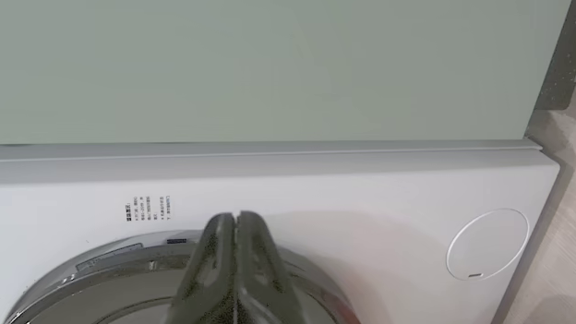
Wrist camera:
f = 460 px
The machine at x=289, y=191 has a depth from the camera of 50.9 cm.
From the surface at x=186, y=220 to the surface at x=406, y=9 it is 31.3 cm.
The z-distance from the camera to the surface at x=524, y=102 is 54.9 cm.
In this image, the depth of the surface at x=406, y=9 is roughly 46.9 cm.
Measured from the camera, the farther of the surface at x=186, y=220 and the surface at x=67, y=85 is the surface at x=186, y=220.
The depth at the surface at x=61, y=223 is 46.1 cm.
The surface at x=246, y=64 is at a depth of 45.2 cm.
The camera sees the surface at x=184, y=6 at a depth of 41.6 cm.
